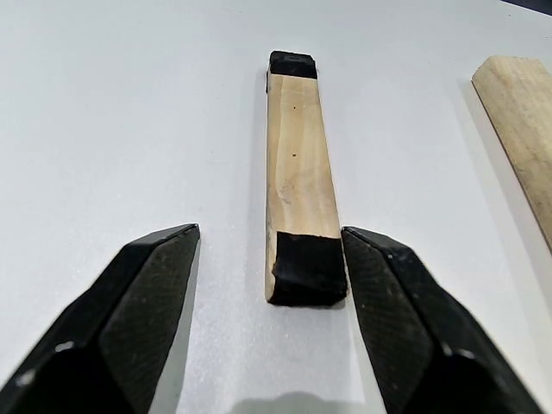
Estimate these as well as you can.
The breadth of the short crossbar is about 2.7 cm.
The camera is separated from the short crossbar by 10.8 cm.
